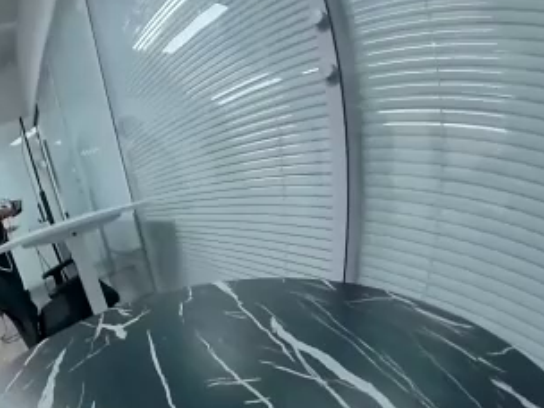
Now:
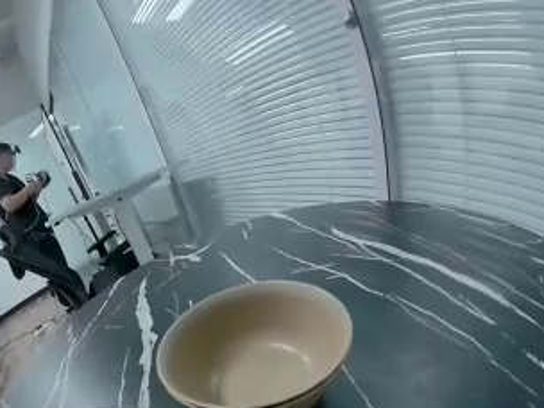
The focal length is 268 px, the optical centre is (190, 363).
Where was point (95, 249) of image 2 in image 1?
[51, 275]
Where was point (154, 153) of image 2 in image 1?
[122, 187]
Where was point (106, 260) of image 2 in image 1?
[60, 289]
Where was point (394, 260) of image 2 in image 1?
[329, 382]
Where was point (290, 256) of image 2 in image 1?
[216, 357]
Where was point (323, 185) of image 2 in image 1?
[279, 249]
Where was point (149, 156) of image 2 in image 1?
[118, 188]
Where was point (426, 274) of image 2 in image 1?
out of view
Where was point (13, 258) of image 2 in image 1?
out of view
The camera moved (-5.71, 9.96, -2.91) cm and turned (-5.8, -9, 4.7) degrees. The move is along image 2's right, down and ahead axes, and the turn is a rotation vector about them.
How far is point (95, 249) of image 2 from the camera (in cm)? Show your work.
Match in image 1: (51, 275)
Lens distortion: too large to triangulate
Depth: about 175.4 cm
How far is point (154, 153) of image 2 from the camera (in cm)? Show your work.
Match in image 1: (122, 187)
Lens distortion: too large to triangulate
Depth: about 126.5 cm
